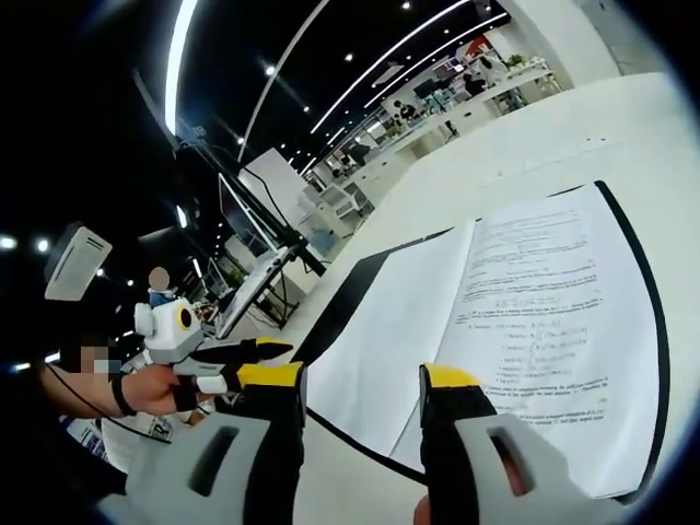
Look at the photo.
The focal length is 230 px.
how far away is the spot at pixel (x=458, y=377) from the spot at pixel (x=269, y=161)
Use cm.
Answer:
525.5 centimeters
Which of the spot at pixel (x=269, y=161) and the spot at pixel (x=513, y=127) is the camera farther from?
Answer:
The spot at pixel (x=269, y=161)
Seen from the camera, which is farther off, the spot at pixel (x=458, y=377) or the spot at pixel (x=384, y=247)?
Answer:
The spot at pixel (x=384, y=247)
